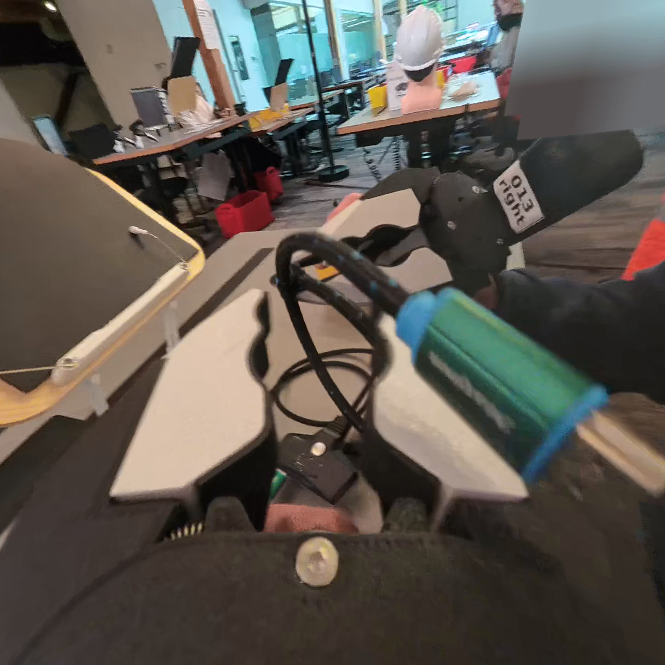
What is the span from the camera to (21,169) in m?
0.43

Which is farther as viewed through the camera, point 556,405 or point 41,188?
point 41,188

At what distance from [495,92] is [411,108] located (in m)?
0.40

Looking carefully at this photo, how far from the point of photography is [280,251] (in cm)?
14.1

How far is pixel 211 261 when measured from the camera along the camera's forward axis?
3.030 ft

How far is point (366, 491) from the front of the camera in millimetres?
365

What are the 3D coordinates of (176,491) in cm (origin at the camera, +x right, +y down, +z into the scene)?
(-2.8, 2.8, 6.2)

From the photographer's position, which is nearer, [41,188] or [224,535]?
[224,535]

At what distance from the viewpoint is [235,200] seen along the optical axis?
309.0 centimetres

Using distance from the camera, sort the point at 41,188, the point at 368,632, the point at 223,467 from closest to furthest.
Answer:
the point at 368,632
the point at 223,467
the point at 41,188

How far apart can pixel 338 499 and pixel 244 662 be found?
0.32 meters

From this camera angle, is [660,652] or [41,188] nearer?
[660,652]

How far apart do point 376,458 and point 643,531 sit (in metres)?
0.38

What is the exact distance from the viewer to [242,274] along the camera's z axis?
2.693 ft

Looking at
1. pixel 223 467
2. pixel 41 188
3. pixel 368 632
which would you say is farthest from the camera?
pixel 41 188

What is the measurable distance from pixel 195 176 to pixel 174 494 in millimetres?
4485

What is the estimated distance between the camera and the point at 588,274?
5.655 feet

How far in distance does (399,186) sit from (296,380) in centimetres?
34.3

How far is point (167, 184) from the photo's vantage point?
108.70 inches

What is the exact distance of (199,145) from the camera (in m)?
2.36

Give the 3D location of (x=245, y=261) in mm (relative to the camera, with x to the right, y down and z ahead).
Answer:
(-231, -188, 881)

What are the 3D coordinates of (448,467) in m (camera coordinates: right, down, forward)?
(0.021, 0.025, 0.067)

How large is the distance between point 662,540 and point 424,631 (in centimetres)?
35.8
